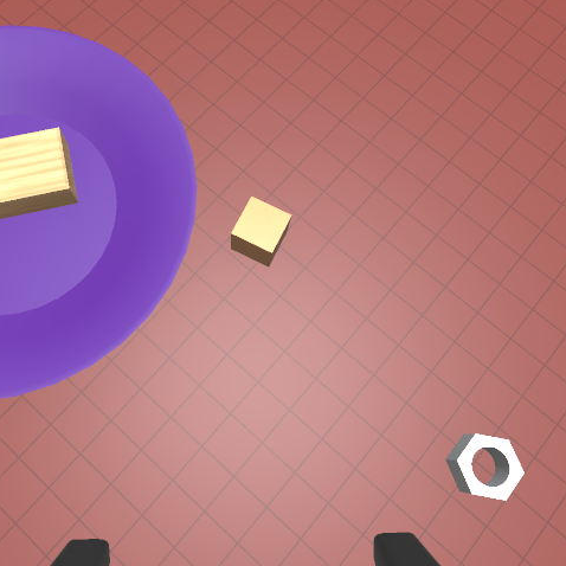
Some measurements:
<question>Is the plate at (27, 267) sitting left or right of the fingertips?</question>
<answer>The answer is left.</answer>
<question>What is the depth gap between the gripper fingertips and the nut at (502, 465), along the approach direction only?</question>
<answer>Approx. 14.4 cm.</answer>
<question>Forward gap along the gripper's pointing direction between gripper tips and pixel (252, 516)?</question>
<answer>14.0 cm in the pointing direction.</answer>
<question>Is my end effector aligned on pixel (252, 516) inside 4.8 cm? (yes/no)</question>
<answer>No</answer>
<question>Is the nut at (502, 465) located on the left relative to the gripper in this image? (yes/no)</question>
<answer>No</answer>
